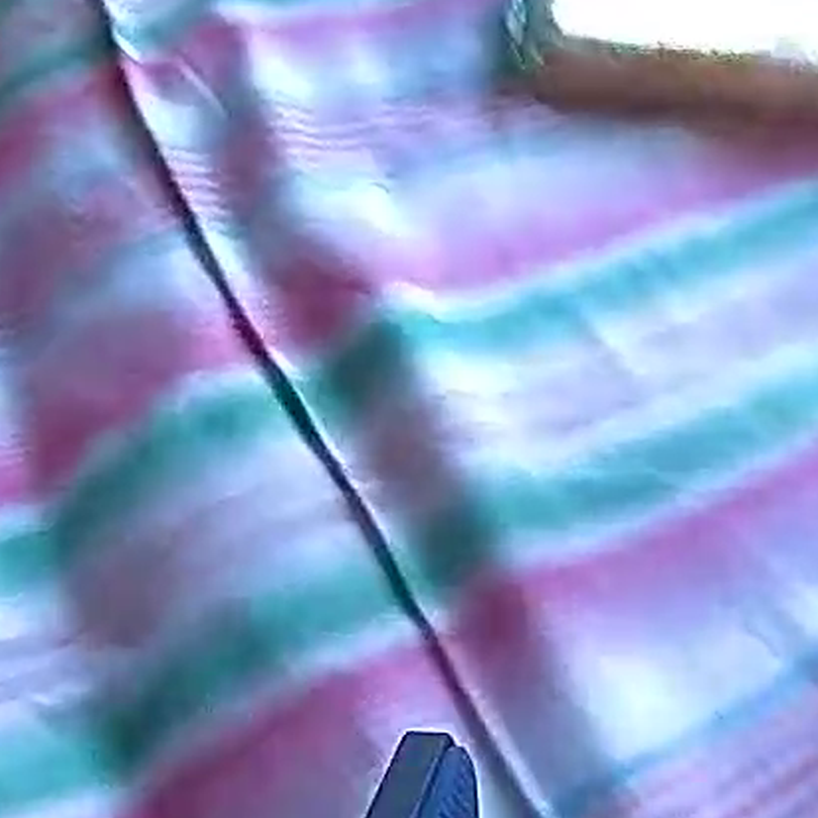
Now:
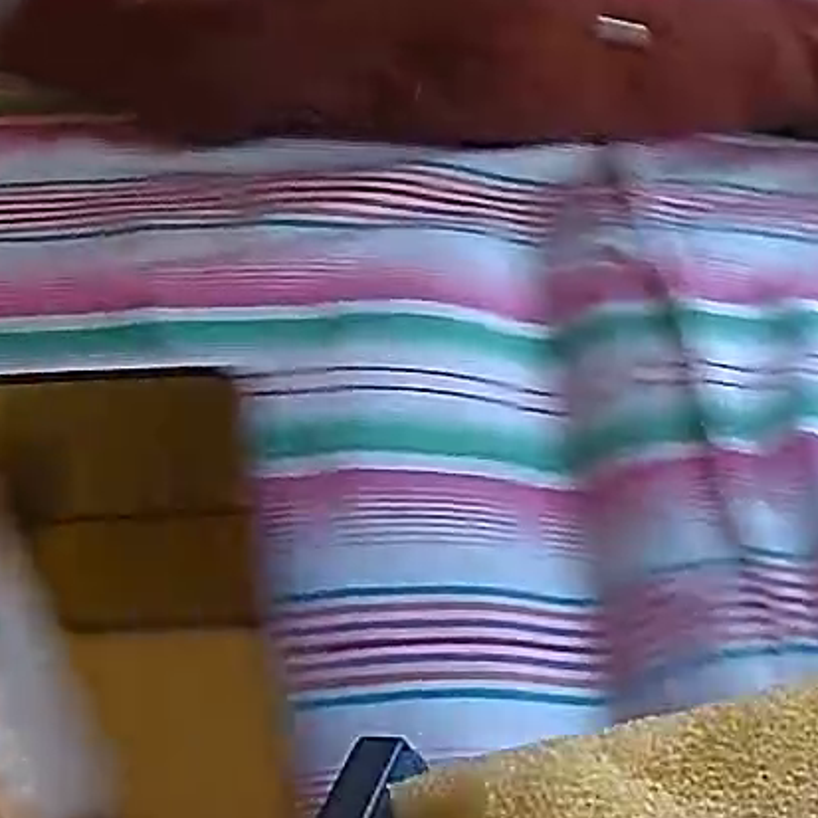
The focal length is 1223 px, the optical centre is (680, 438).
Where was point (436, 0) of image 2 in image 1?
out of view
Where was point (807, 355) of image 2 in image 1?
out of view
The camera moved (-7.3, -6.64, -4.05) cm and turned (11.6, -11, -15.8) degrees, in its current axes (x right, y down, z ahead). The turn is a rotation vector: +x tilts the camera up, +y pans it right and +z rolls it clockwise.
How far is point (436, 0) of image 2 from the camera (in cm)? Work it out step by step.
Match in image 1: out of view, so can't triangulate
Depth by eye: about 38.0 cm
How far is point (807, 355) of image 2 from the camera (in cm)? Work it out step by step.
Match in image 1: out of view, so can't triangulate
Depth by eye: about 39.6 cm
